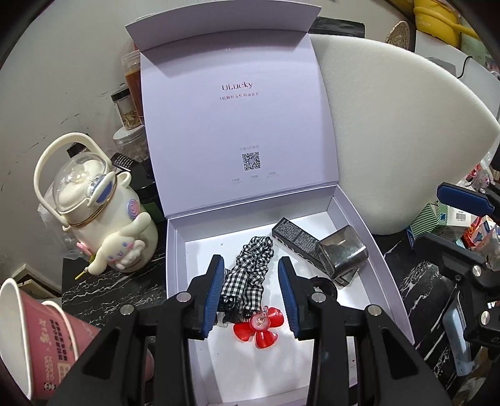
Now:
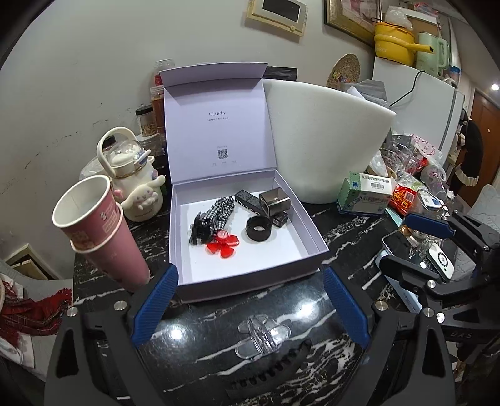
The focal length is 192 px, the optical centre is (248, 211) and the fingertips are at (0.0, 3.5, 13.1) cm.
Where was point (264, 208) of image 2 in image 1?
[324, 262]
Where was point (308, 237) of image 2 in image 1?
[385, 305]
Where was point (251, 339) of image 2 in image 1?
out of view
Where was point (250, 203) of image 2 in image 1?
[299, 246]
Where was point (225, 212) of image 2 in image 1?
[261, 269]
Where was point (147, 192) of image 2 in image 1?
[123, 246]
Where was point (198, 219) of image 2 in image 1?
[218, 295]
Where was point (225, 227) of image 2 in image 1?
[261, 299]
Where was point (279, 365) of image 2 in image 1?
out of view
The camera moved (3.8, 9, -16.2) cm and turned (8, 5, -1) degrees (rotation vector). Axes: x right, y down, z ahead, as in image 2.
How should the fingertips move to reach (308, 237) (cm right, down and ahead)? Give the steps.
Same point in image 1: (385, 305)
Lens distortion: too large to triangulate
Depth: about 30.8 cm
Right of the camera: about 10.0 cm
Down from the camera: about 4.3 cm
Offset = (right, down, depth) - fingertips = (10.0, 4.3, 30.8) - (0.0, 3.5, 13.1) = (10.0, 0.8, 17.7) cm
Would the fingertips close on that exact spot? no
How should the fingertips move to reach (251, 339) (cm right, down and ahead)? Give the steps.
Same point in image 1: out of view, so can't triangulate
Depth: about 21.5 cm
Right of the camera: about 0.4 cm
Down from the camera: about 17.1 cm
Offset = (right, down, depth) - fingertips = (0.4, 17.1, 21.5) - (0.0, 3.5, 13.1) = (0.4, 13.6, 8.4) cm
Would the fingertips close on that exact spot? no
